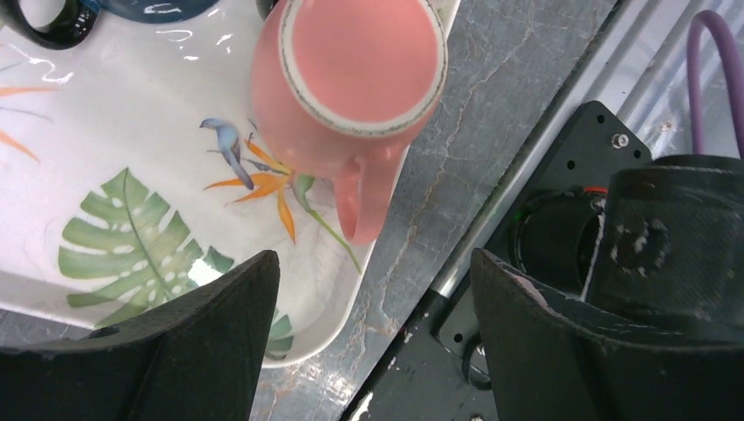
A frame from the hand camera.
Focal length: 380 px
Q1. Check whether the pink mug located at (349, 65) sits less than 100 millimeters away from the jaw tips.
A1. Yes

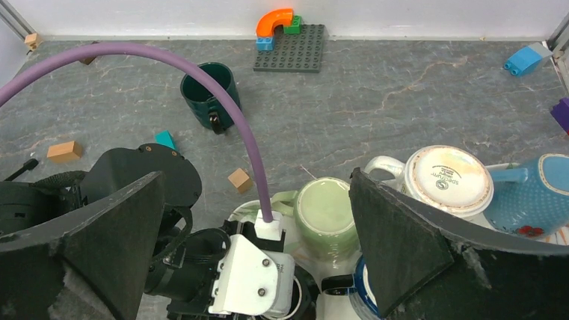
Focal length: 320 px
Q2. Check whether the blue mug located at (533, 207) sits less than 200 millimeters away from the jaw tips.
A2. No

